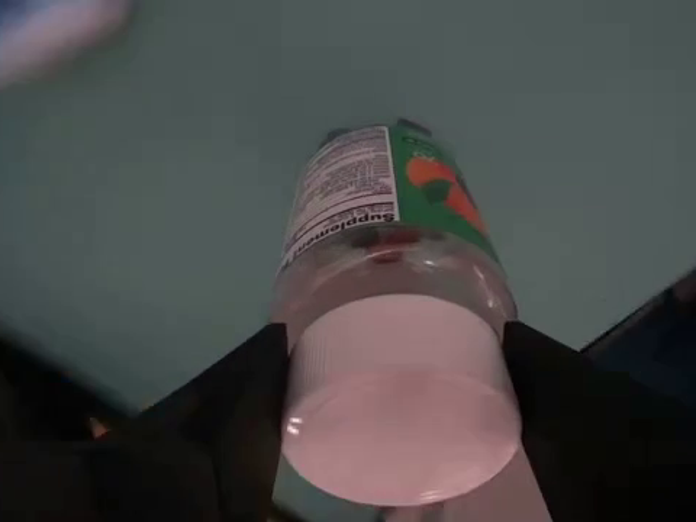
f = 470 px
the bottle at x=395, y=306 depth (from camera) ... 9.2 centimetres
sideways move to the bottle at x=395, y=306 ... Left: 0.2 centimetres
